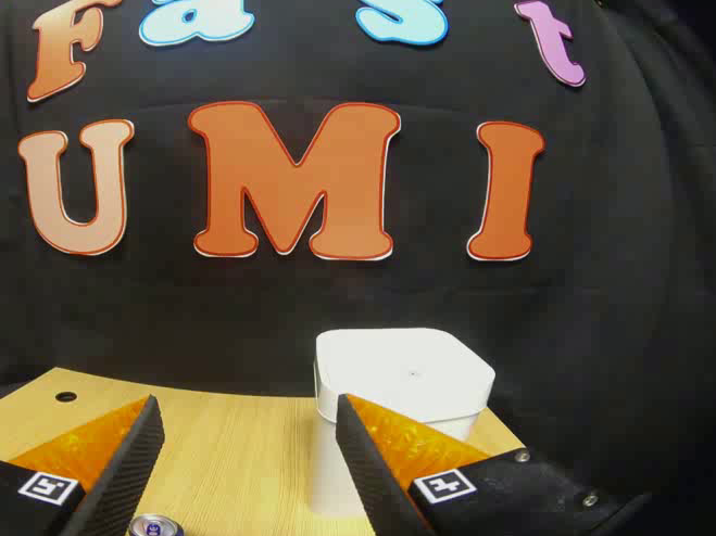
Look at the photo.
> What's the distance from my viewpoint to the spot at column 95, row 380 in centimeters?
62.6 centimeters
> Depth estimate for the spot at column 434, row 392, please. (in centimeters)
35.3 centimeters
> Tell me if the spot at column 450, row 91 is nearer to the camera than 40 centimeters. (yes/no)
no
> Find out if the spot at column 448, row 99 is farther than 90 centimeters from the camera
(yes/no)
no
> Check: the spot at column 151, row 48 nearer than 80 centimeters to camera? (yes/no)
yes
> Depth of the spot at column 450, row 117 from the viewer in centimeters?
58.6 centimeters
